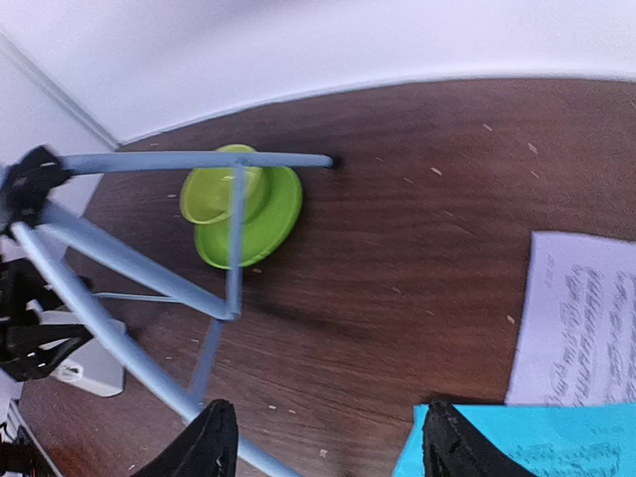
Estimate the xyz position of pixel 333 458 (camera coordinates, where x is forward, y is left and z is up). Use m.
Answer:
(0.248, -0.009, -0.192)

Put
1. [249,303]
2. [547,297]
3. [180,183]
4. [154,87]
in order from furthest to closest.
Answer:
[154,87] > [180,183] > [249,303] > [547,297]

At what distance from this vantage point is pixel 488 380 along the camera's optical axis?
23.2 cm

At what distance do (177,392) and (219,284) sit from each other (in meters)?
0.227

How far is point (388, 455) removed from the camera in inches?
9.18

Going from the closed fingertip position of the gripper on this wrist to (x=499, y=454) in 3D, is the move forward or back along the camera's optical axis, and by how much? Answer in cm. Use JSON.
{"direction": "back", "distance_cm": 3.6}

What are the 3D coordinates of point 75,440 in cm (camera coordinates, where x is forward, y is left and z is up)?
(36.6, 39.5, -32.6)

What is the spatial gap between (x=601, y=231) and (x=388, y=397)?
0.248 metres

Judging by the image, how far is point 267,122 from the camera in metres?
0.504

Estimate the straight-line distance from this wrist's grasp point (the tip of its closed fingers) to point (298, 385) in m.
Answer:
0.220

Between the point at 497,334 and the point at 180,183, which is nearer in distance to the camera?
the point at 497,334

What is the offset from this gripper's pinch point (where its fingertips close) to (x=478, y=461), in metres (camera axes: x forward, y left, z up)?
(-0.037, -0.031, 0.007)

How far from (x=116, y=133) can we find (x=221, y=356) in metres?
0.719

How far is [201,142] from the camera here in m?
0.563

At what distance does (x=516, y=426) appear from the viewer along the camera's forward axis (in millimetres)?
202

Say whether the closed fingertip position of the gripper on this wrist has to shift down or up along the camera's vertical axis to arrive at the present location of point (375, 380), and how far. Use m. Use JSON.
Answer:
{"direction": "down", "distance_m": 0.069}

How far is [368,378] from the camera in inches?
10.75

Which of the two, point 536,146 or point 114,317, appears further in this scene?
point 114,317

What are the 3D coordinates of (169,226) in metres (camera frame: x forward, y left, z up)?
(0.484, 0.237, 0.016)

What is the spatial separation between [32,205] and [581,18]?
56.0cm

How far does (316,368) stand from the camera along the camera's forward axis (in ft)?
0.969

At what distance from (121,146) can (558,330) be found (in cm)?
95.3

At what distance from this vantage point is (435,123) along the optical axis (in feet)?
1.224

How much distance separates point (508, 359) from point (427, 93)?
0.332 metres

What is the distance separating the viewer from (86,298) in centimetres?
15.1

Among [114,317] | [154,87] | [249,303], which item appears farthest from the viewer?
[154,87]

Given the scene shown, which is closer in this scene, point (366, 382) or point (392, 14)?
point (366, 382)
